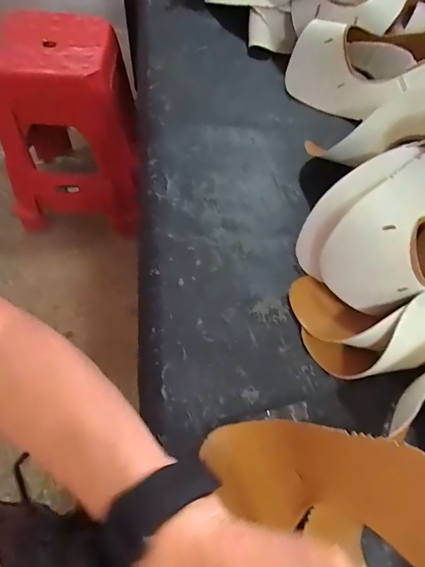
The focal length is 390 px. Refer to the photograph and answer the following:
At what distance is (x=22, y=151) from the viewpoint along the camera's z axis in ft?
4.273

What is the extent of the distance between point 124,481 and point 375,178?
0.342 metres

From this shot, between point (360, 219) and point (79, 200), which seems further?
point (79, 200)

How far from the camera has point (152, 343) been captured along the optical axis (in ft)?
1.260

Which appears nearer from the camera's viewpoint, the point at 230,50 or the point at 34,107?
the point at 230,50

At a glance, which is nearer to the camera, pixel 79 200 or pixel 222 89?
pixel 222 89

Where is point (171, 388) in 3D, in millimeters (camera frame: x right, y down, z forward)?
(-37, 95, 361)

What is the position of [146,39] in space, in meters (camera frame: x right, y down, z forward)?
(-0.116, -0.433, 0.698)

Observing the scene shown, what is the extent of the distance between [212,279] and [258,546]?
272 millimetres

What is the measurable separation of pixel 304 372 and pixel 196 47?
56.8cm

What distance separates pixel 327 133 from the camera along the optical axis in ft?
1.817

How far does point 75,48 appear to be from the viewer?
46.63 inches

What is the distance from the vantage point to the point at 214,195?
490 millimetres

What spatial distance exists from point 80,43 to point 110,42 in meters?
0.159

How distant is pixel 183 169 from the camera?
50.5 cm

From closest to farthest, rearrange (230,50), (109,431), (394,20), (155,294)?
(109,431) → (155,294) → (394,20) → (230,50)

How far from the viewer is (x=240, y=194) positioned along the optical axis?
497mm

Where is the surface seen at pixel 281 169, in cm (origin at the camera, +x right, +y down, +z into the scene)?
(9.1, -15.0, 51.3)

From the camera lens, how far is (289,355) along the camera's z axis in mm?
385

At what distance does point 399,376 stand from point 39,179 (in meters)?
1.265

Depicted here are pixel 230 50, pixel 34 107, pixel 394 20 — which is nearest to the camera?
pixel 394 20

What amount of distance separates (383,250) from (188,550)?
0.977ft

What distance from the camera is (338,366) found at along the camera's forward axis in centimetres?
37.0
